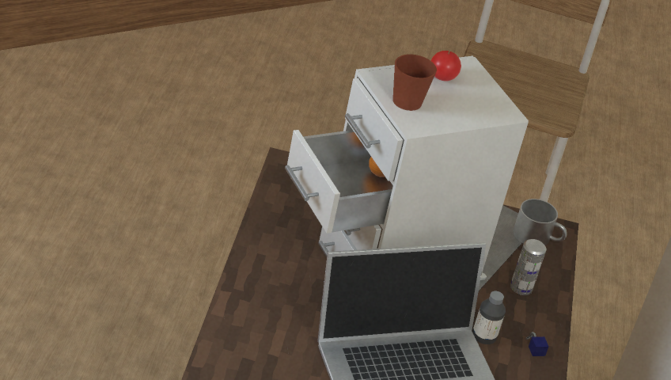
The true width of the cup at x=412, y=81 is 0.07 metres.
In the real world, the longest dimension of the cup at x=412, y=81 is about 0.12 metres.
